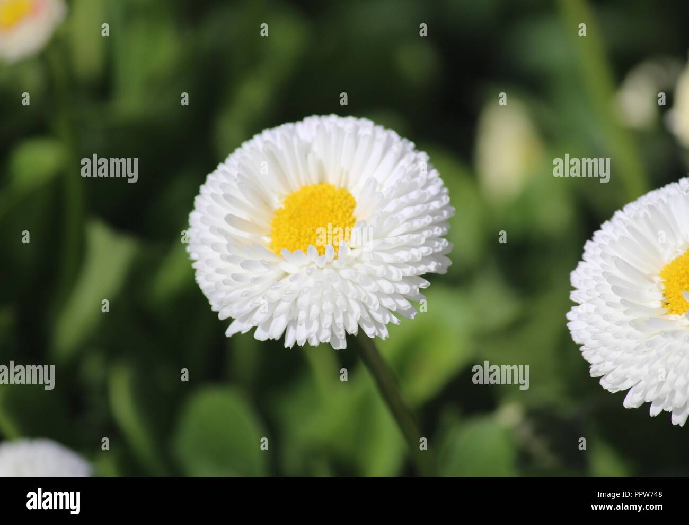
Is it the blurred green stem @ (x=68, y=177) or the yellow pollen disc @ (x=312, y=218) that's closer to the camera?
yellow pollen disc
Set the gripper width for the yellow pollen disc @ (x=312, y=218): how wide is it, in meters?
0.012
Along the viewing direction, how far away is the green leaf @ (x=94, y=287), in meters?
0.206
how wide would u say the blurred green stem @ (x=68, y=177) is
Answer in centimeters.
0.3
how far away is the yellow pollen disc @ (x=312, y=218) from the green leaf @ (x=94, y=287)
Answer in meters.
0.070
